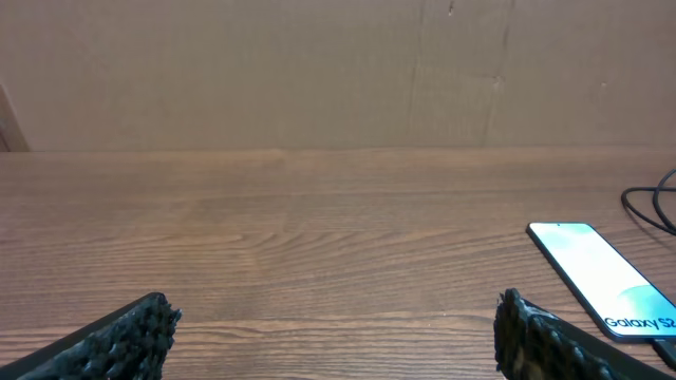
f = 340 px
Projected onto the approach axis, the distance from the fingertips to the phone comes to 15.2 cm.
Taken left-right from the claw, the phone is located 25.7 cm right.
